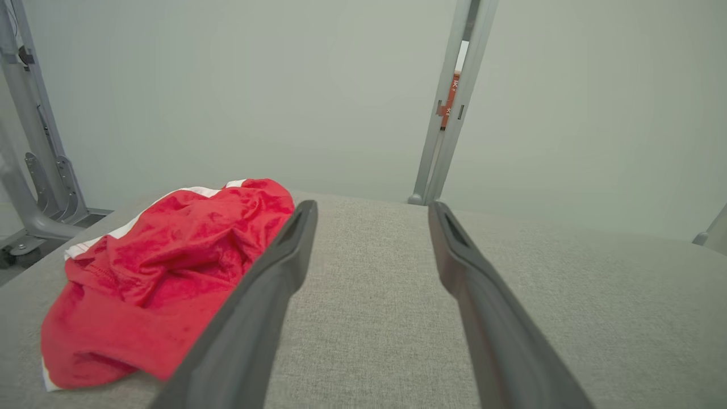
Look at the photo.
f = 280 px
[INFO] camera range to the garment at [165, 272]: 24.0 centimetres.
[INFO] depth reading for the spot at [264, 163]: 76.4 centimetres.
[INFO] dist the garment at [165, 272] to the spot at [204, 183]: 61.5 centimetres.
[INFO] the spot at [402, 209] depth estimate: 45.7 centimetres.
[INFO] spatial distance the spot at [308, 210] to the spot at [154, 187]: 90.6 centimetres.
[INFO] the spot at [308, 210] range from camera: 9.8 centimetres.
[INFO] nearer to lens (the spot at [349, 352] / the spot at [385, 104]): The spot at [349, 352].
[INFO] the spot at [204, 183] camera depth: 78.2 centimetres.
